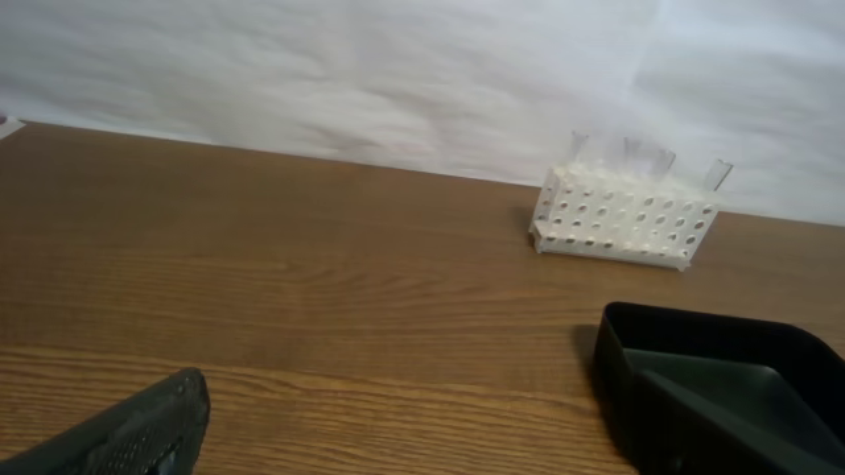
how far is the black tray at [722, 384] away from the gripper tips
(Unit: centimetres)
36.1 centimeters in a straight line.

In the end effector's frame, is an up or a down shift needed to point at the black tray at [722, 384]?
It's down.

